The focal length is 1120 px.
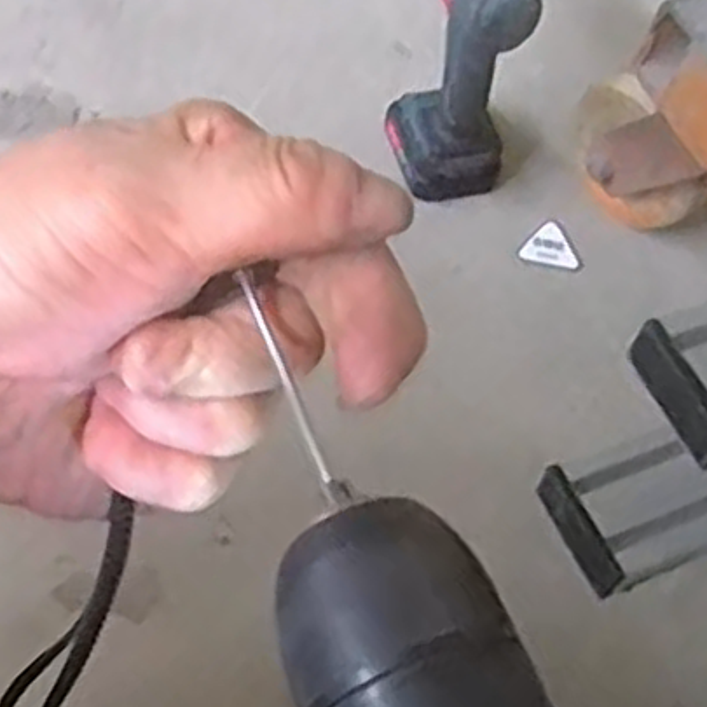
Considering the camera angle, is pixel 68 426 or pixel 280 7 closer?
pixel 68 426

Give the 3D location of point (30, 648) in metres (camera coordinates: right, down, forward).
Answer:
(-0.195, 0.178, 0.680)

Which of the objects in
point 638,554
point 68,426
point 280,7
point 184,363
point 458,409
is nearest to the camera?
point 184,363

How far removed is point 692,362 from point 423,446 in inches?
15.75

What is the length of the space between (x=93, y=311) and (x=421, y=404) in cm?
57.5

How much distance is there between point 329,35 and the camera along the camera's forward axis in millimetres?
948

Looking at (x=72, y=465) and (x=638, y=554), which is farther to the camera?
(x=638, y=554)

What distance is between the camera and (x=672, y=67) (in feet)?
2.336

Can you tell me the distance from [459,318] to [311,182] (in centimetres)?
60.2

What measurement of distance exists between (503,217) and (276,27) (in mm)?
259

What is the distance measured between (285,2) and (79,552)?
0.516m

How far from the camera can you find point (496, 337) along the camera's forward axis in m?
0.810

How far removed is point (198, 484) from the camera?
0.789 feet

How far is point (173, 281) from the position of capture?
0.726ft

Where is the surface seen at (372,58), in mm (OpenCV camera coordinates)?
(16, -252, 948)

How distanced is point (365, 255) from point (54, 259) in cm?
6.2

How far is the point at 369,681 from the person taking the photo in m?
0.174

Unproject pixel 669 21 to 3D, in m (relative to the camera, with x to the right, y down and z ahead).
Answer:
(0.201, -0.211, 0.711)

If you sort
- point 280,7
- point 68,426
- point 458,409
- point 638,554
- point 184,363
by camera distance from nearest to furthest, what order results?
point 184,363
point 68,426
point 638,554
point 458,409
point 280,7

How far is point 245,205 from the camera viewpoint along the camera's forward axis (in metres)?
0.217

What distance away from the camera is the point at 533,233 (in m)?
0.879

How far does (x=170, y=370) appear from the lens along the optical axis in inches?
8.90
